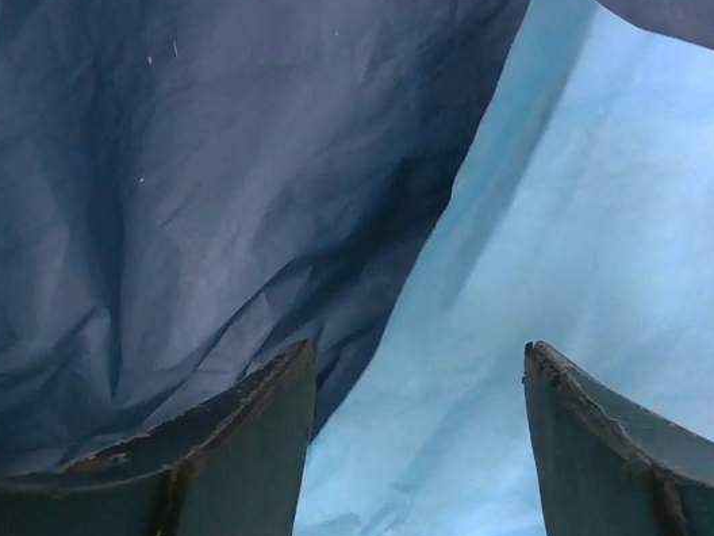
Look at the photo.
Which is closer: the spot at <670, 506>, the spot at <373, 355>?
spot at <670, 506>
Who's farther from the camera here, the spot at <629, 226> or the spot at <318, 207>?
spot at <318, 207>
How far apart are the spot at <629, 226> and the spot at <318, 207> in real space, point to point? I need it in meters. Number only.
0.107
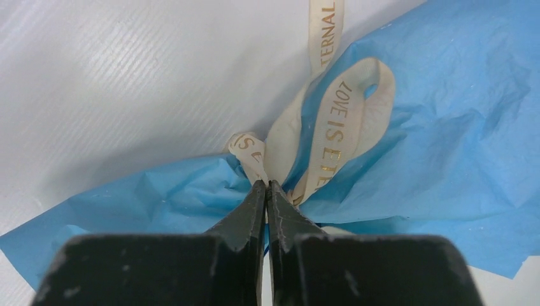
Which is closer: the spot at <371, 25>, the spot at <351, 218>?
spot at <351, 218>
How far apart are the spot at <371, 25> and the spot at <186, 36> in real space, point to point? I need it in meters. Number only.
0.136
